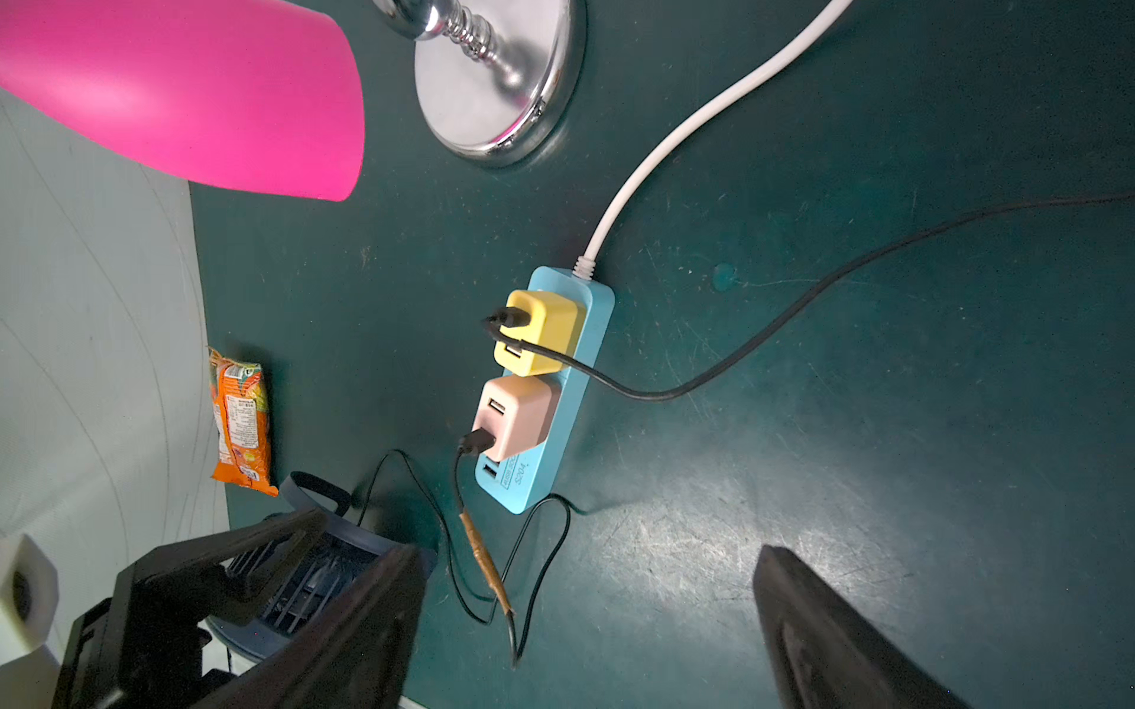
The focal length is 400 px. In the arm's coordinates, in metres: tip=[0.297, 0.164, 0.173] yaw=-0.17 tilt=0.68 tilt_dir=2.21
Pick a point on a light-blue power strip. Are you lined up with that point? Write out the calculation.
Light-blue power strip: at (568, 392)
Going straight down, the gripper lands at: (717, 435)
Error right in the image: about -0.092 m
Error up in the image: about 0.021 m
Image right, in the arm's axes = (cos(yaw), sin(yaw)) = (cos(-0.17), sin(-0.17)) = (0.986, -0.169)
Image up, in the arm's axes = (-sin(yaw), cos(yaw)) = (0.169, 0.986)
Move = error right * image right + error up * image up = -0.092 * (0.986, -0.169) + 0.021 * (0.169, 0.986) = (-0.087, 0.036) m
Goal = tip + move = (0.297, 0.164) + (-0.087, 0.036) = (0.210, 0.200) m
Distance to move = sqrt((-0.087)^2 + 0.036^2) = 0.094 m
Lined up (within 0.02 m)? 0.094 >= 0.02, so no
